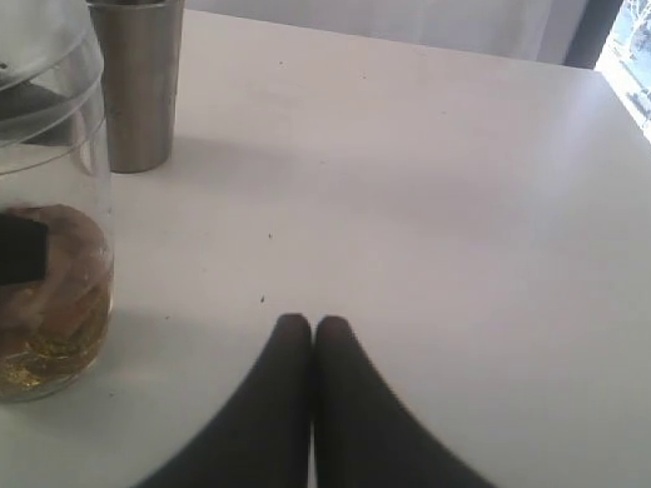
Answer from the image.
If I'm looking through this camera, how far away is the spot at <587, 143>? Don't use digits.

Fifty-six centimetres.

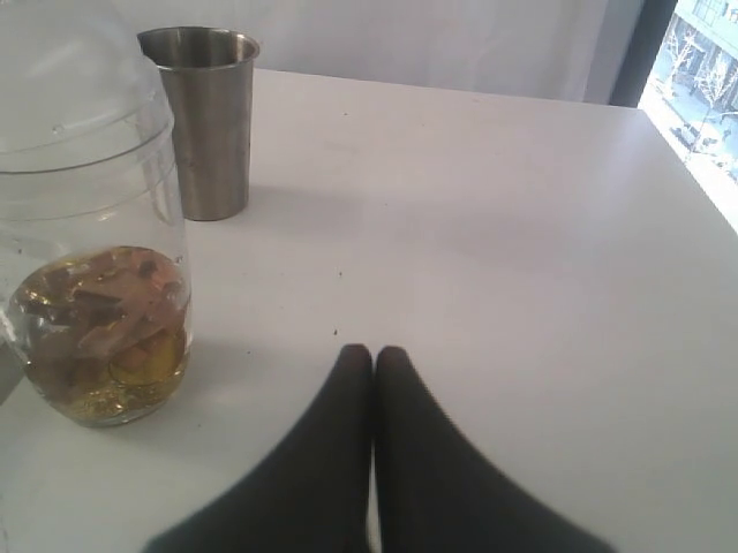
If I'm looking through this camera, how far away is the white table located at <518, 230>? Don't use digits.

Forty-six centimetres.

